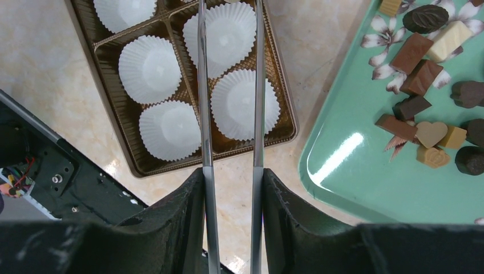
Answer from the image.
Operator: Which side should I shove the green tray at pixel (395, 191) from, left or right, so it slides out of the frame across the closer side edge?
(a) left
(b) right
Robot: (a)
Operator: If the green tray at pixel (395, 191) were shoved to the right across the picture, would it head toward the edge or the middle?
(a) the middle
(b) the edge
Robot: (b)
